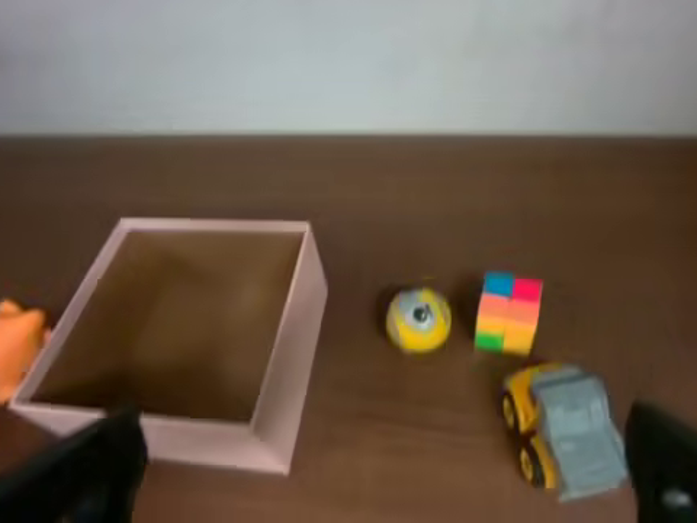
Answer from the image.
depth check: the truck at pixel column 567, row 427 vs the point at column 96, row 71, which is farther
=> Looks like the point at column 96, row 71.
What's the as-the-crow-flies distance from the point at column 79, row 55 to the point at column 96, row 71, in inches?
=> About 1.0 in.
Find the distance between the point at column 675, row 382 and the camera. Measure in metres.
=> Around 0.385 m.
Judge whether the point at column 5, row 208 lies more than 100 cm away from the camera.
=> No.
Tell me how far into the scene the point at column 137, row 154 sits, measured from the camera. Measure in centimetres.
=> 69.9 cm or so.
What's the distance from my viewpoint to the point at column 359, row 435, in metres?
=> About 0.397 m.
